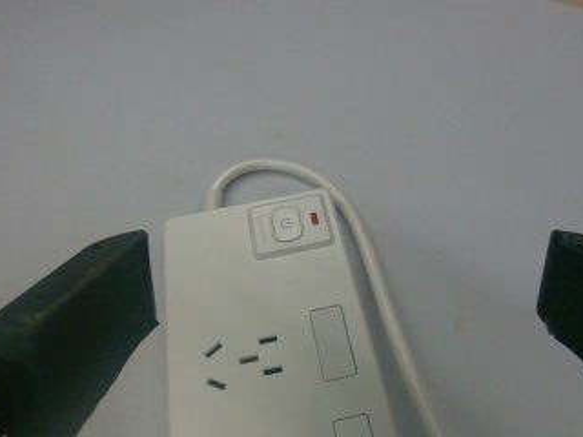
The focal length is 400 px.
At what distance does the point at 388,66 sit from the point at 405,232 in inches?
5.23

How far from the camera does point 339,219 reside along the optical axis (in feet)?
0.716

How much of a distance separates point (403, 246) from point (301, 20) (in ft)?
0.677

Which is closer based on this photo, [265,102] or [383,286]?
[383,286]

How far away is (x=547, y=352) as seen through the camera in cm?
17.6

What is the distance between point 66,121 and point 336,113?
0.184 m

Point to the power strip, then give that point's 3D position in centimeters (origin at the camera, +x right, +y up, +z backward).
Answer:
[277, 319], at (-0.6, -4.3, -17.0)

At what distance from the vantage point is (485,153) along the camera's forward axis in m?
0.234

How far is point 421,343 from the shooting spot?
0.183 metres

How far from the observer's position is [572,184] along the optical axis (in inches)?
8.59

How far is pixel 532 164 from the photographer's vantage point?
227 mm

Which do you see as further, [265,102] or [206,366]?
[265,102]

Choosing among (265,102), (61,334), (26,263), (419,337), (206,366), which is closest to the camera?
(61,334)

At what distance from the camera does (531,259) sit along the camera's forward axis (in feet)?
0.651

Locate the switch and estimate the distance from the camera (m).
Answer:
(285, 224), 0.191 m

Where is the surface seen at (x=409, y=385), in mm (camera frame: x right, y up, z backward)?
(49, -69, -161)

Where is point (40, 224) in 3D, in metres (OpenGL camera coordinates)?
(-0.146, -0.004, -0.234)

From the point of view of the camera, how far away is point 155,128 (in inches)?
10.44

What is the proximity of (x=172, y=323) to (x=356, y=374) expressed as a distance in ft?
0.267
